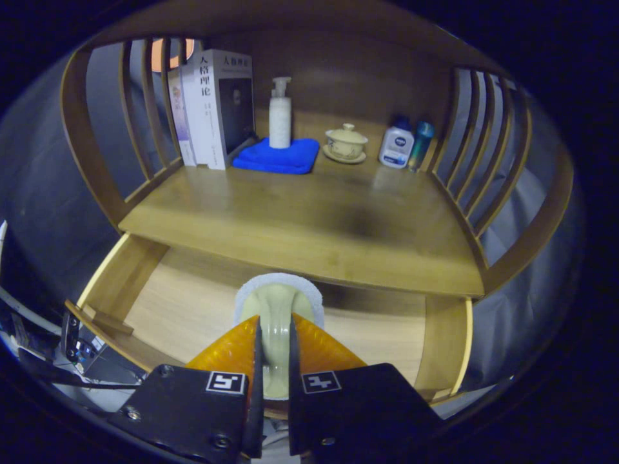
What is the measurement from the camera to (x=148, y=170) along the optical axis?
9.85 inches

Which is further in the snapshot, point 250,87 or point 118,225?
point 250,87

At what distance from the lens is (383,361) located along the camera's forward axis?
220 mm

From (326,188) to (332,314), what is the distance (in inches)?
8.40

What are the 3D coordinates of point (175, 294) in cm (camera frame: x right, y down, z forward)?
(-20.5, 11.4, 26.0)

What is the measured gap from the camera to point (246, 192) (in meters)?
0.287

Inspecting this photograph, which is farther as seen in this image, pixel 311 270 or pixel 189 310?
pixel 189 310

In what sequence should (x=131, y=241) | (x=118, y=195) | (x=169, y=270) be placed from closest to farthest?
1. (x=118, y=195)
2. (x=131, y=241)
3. (x=169, y=270)

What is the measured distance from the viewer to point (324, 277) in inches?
7.75

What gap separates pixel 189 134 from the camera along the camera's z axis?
278 mm

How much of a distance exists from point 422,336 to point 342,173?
0.347m

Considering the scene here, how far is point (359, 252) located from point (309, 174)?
18.8cm

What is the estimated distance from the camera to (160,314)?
229 millimetres

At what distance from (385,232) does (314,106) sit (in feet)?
1.080

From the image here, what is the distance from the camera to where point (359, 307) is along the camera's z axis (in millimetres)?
285

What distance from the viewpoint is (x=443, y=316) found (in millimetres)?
226

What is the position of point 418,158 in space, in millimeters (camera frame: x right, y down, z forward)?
(252, -188, 393)

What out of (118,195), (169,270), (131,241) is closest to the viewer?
(118,195)

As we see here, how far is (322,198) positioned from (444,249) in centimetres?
19.5

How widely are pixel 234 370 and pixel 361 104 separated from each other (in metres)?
0.486

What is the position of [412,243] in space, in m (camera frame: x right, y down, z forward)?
(0.133, 0.017, 0.243)

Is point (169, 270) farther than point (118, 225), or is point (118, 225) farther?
point (169, 270)

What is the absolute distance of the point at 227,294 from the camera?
0.278 m
